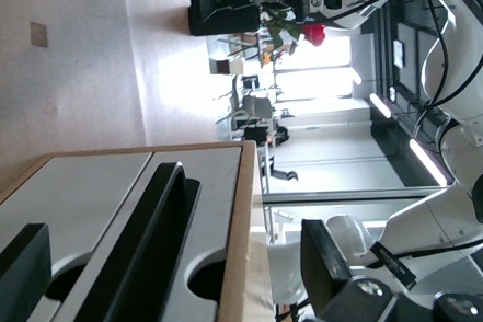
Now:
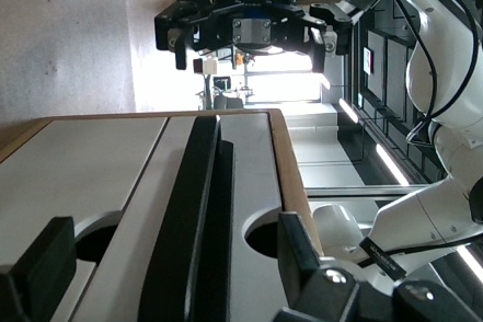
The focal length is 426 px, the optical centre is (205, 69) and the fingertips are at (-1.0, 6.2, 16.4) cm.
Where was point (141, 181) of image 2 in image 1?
[114, 221]
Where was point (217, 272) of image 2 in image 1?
[151, 313]
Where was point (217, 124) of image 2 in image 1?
[176, 168]
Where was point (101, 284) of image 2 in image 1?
[61, 321]
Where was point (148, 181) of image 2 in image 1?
[119, 221]
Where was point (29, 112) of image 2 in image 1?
[30, 151]
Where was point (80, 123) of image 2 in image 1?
[75, 160]
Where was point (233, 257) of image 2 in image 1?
[170, 299]
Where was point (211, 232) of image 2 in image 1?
[155, 274]
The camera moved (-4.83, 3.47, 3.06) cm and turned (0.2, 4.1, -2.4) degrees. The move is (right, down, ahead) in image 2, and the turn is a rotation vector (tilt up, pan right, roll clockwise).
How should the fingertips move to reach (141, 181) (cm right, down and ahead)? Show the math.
In image 1: (114, 221)
Lens distortion: small
Corrected for the turn = (114, 221) rotated by (-0.2, -4.1, 2.4) degrees = (75, 221)
Parallax in x = 75 - 141 = -66 px
Pixels from centre = 75 - 205 = -130 px
Depth = (focal length * move right - pixels from centre * move ahead) / parallax = (426 * (-4.83) - (-130) * 3.06) / (-66) = (-2057.58 - (-397.8)) / (-66) = -1659.78 / (-66) = 25.1 cm
Right of the camera = (x - centre x) * depth / focal length = (141 - 205) * 25.1 / 426 = -3.8 cm
Down from the camera = (y - centre y) * depth / focal length = (181 - 69) * 25.1 / 426 = 6.6 cm
From the fingertips = (right, down, depth) - fingertips = (-3.8, 6.6, 25.1) - (-1.0, 6.2, 16.4) = (-2.8, 0.4, 8.7) cm
Between the fingers? no
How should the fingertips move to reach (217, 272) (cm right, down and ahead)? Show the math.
In image 1: (151, 313)
Lens distortion: small
Corrected for the turn = (151, 313) rotated by (-0.2, -4.1, 2.4) degrees = (109, 315)
Parallax in x = 109 - 217 = -108 px
Pixels from centre = 109 - 205 = -96 px
Depth = (focal length * move right - pixels from centre * move ahead) / parallax = (426 * (-4.83) - (-96) * 3.06) / (-108) = (-2057.58 - (-293.76)) / (-108) = -1763.82 / (-108) = 16.3 cm
Right of the camera = (x - centre x) * depth / focal length = (217 - 205) * 16.3 / 426 = 0.5 cm
Down from the camera = (y - centre y) * depth / focal length = (272 - 69) * 16.3 / 426 = 7.8 cm
From the fingertips = (right, down, depth) - fingertips = (0.5, 7.8, 16.3) - (-1.0, 6.2, 16.4) = (1.5, 1.6, -0.1) cm
Between the fingers? maybe
